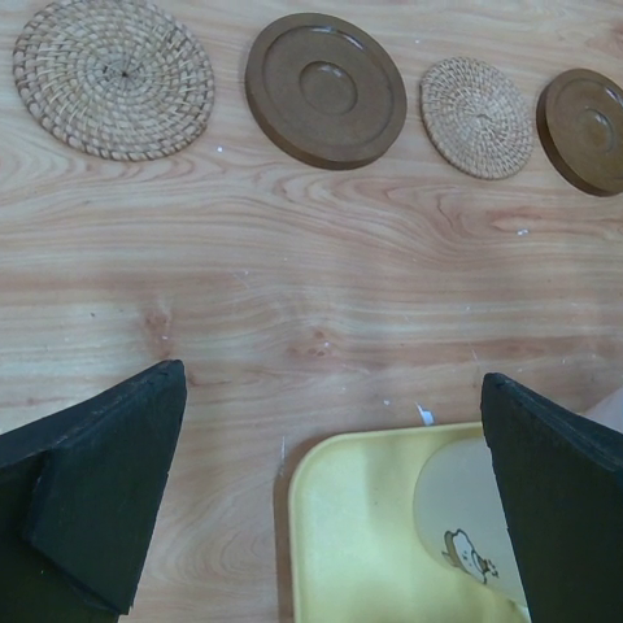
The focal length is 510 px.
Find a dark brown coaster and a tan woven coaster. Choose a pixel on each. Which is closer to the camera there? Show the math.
Dark brown coaster: at (323, 87), depth: about 33.3 cm
Tan woven coaster: at (113, 77), depth: about 28.9 cm
Comparison: 28.9 < 33.3
Answer: tan woven coaster
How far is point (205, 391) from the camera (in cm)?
27.5
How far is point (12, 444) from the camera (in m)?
0.085
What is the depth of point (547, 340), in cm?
36.0
